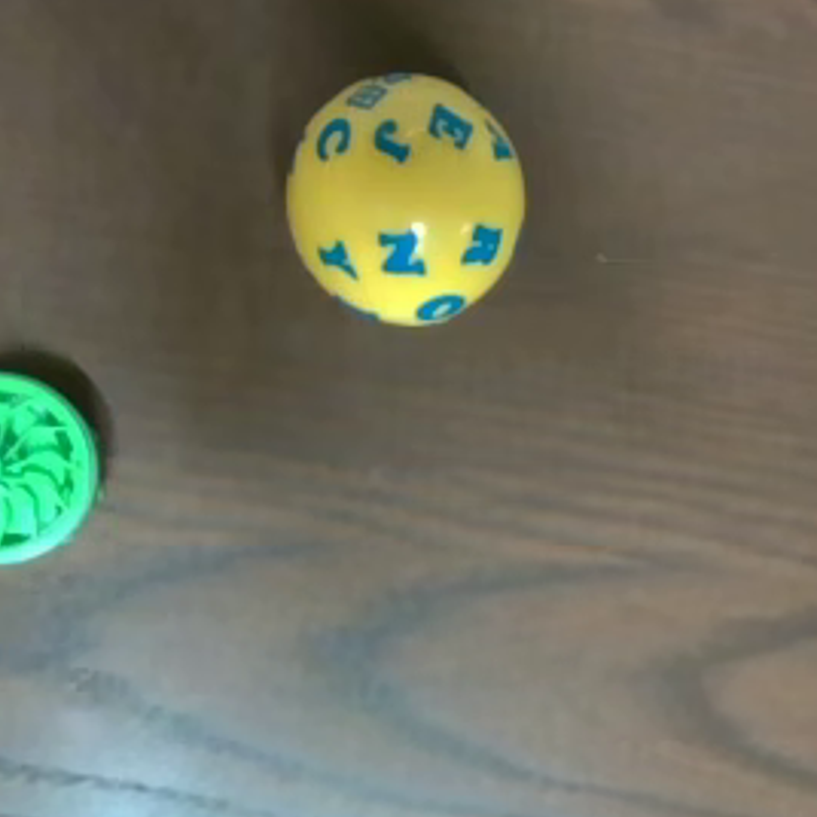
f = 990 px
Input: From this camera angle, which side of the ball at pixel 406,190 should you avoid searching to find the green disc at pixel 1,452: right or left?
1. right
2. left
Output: 1
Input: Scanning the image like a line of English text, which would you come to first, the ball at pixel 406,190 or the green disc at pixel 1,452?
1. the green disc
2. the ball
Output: 1
